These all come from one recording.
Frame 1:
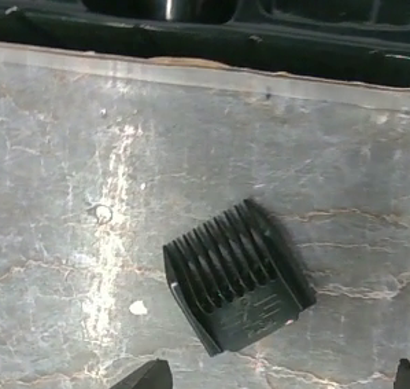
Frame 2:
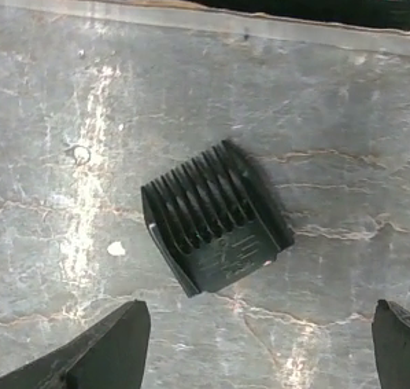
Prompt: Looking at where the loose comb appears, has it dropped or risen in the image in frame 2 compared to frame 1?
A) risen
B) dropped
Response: A)

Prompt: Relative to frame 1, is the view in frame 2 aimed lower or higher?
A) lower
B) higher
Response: A)

